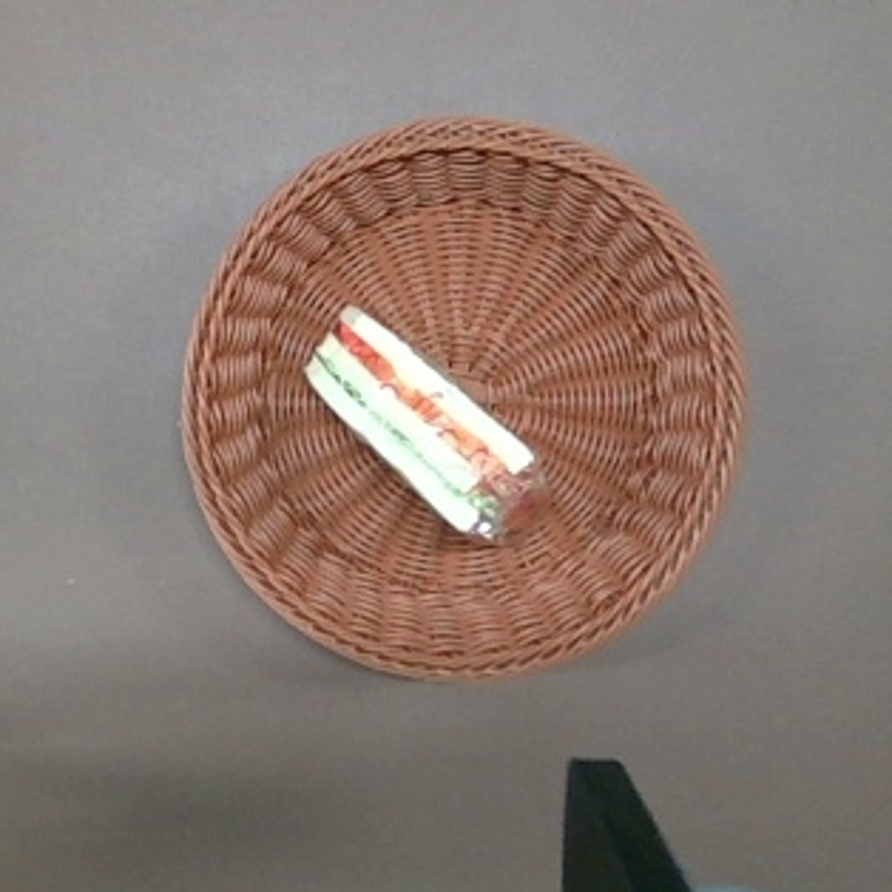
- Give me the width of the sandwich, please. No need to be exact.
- The estimated width of the sandwich is 52 mm.
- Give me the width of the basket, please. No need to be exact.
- The true width of the basket is 297 mm.
